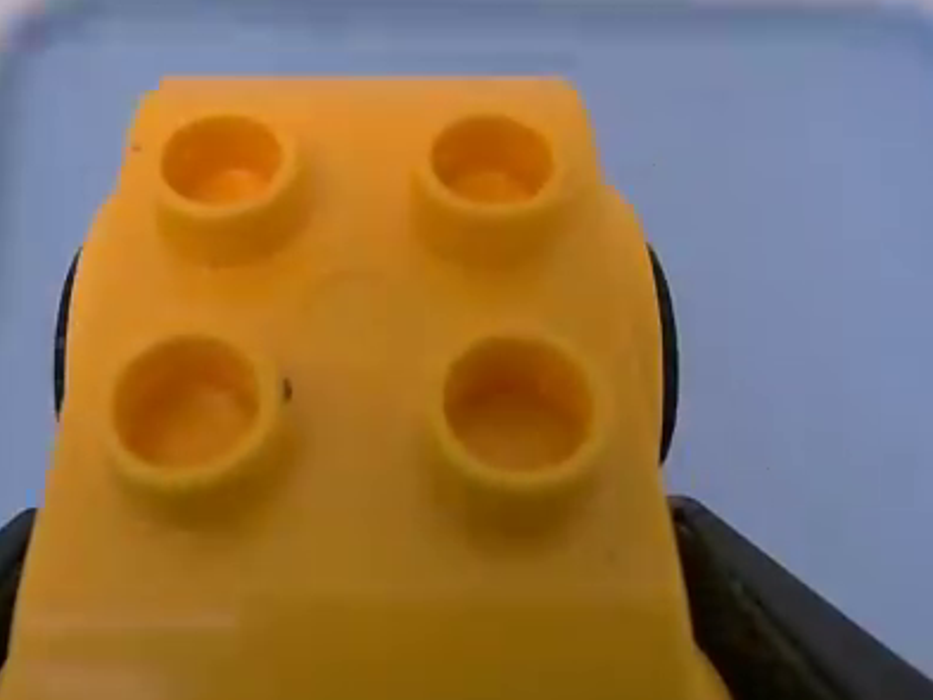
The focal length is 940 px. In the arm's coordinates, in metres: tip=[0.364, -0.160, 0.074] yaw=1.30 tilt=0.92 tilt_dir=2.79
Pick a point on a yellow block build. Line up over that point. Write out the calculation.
Yellow block build: pixel (343, 433)
Where the gripper would land: (358, 556)
Offset right in the image ≈ -0.004 m
Offset up in the image ≈ 0.005 m
Image right, in the arm's axes = (cos(yaw), sin(yaw)) = (cos(1.30), sin(1.30)) = (0.267, 0.964)
Image up, in the arm's axes = (-sin(yaw), cos(yaw)) = (-0.964, 0.267)
Move = offset right * image right + offset up * image up = -0.004 * (0.267, 0.964) + 0.005 * (-0.964, 0.267) = (-0.006, -0.003) m
Target = tip + move = (0.364, -0.160) + (-0.006, -0.003) = (0.358, -0.163) m
Length of the move = sqrt((-0.006)^2 + (-0.003)^2) = 0.007 m
Lined up before the move (within 0.02 m)? 0.007 < 0.02, so yes
